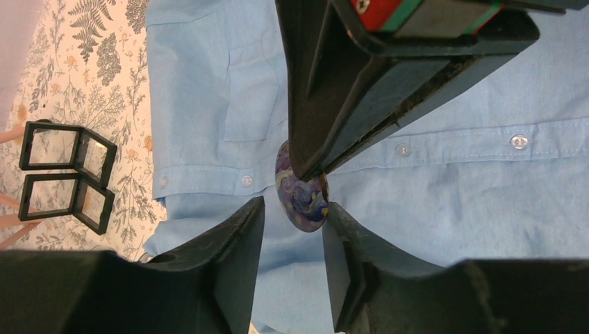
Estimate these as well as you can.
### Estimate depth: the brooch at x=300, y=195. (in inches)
approximately 5.3 inches

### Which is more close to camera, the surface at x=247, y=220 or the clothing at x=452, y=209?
the surface at x=247, y=220

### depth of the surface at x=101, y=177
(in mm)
approximately 439 millimeters

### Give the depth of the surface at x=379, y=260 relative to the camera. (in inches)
approximately 2.9 inches

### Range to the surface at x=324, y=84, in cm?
approximately 9.4 centimeters

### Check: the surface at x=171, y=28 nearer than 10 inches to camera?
no

